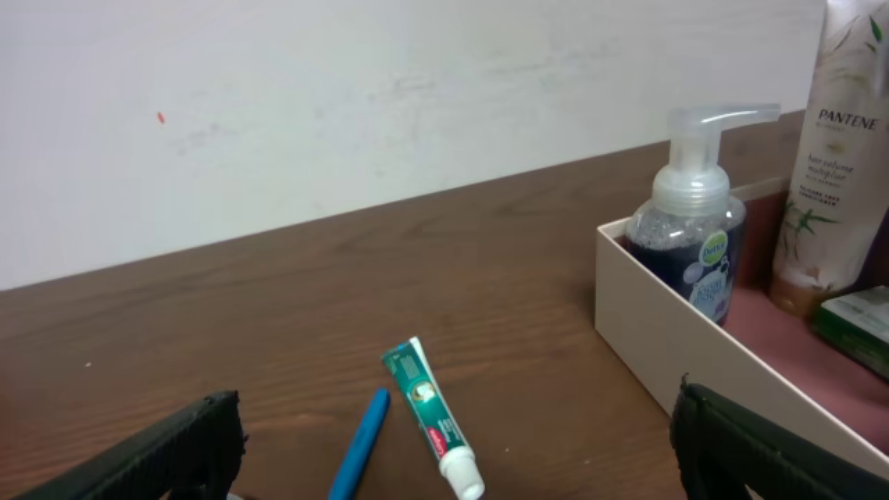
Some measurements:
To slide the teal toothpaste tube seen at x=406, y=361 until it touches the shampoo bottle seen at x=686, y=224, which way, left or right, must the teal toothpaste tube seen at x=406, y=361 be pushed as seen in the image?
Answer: right
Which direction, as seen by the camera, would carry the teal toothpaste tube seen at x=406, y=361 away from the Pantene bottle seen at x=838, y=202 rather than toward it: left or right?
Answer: left
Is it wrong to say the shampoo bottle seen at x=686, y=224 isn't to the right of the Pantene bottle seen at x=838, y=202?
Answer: no
